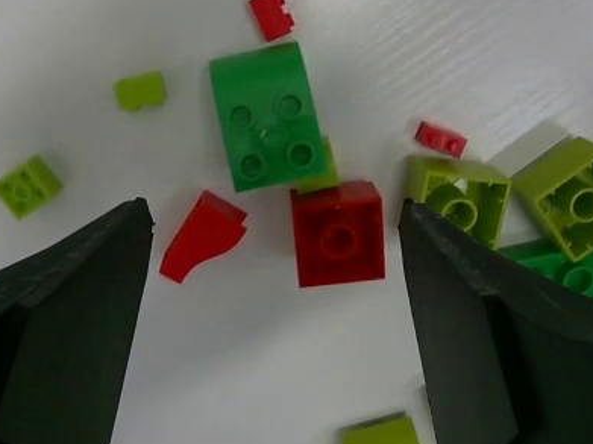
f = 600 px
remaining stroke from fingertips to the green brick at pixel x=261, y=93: 6 cm
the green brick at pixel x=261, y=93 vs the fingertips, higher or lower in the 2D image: higher
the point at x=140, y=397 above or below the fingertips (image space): below
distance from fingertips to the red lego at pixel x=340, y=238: 7 cm
